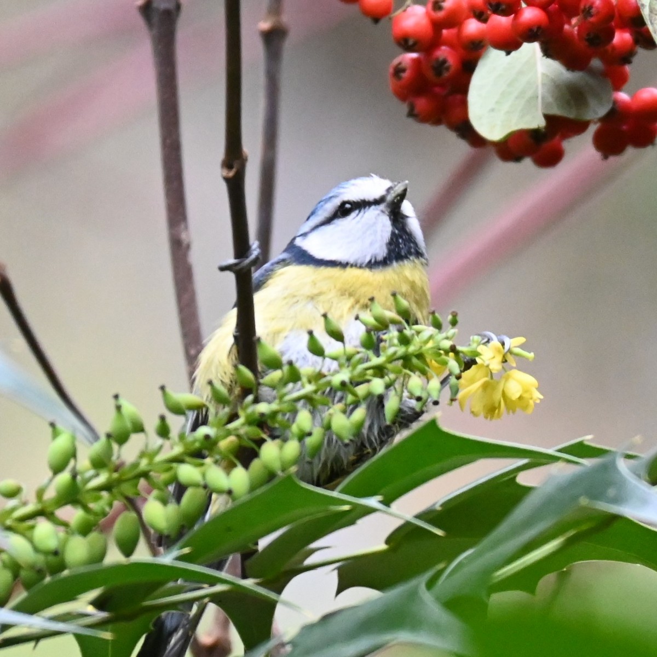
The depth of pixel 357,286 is 35.9 cm.
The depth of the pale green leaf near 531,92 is 26.8 cm.
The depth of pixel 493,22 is 27.0 cm.
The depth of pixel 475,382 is 25.9 cm.
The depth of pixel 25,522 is 20.8 cm.
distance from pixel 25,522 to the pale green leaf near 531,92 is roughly 13.1 cm
